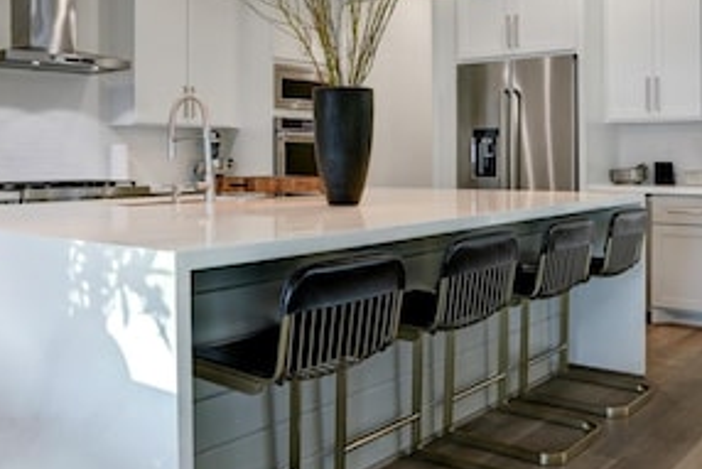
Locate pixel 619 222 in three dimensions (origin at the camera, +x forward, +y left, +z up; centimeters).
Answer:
(322, -105, 6)

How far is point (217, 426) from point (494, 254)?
3.16 feet

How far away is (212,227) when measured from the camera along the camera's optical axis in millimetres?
1977

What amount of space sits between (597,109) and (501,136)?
624 mm

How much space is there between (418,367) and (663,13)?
3.39 m

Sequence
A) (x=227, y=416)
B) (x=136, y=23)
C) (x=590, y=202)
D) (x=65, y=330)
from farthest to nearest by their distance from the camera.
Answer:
(x=136, y=23)
(x=590, y=202)
(x=227, y=416)
(x=65, y=330)

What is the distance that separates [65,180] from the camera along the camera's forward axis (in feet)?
16.5

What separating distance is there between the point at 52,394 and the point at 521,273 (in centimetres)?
170

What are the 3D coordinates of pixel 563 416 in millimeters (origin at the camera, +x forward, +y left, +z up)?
(3252, -818, -693)

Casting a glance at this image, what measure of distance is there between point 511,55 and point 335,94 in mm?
2938

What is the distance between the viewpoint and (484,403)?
10.9 feet

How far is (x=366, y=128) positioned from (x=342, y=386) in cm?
91

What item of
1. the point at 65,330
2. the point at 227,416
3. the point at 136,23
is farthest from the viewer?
the point at 136,23

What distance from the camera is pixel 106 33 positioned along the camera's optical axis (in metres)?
5.15

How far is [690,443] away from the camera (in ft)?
9.89

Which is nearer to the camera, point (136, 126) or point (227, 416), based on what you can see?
point (227, 416)

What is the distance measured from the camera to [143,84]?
199 inches

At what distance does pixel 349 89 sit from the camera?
107 inches

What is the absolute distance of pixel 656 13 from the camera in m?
5.04

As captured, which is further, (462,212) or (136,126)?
(136,126)

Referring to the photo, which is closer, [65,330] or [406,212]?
[65,330]

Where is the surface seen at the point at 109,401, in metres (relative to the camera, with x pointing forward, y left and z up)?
(1.73, 0.52, -0.35)

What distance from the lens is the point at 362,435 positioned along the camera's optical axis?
267cm
